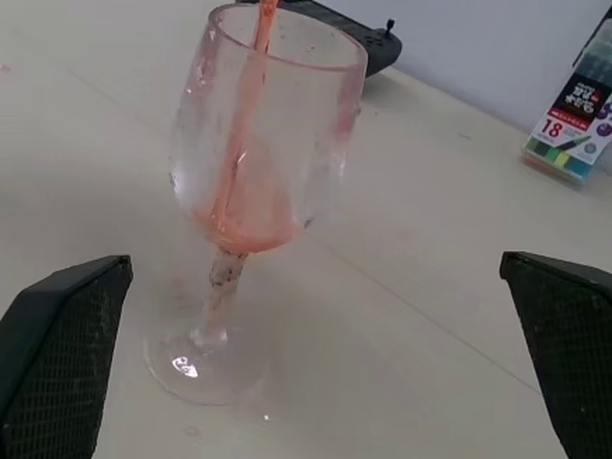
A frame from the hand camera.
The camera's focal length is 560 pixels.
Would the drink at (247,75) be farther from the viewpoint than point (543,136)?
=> Nope
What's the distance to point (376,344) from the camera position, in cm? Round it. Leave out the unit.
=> 32
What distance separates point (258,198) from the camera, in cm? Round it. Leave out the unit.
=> 21
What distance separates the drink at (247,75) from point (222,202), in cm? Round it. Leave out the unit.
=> 5
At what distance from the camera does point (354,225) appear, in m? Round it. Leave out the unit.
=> 0.42
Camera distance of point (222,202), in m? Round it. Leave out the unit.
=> 0.21
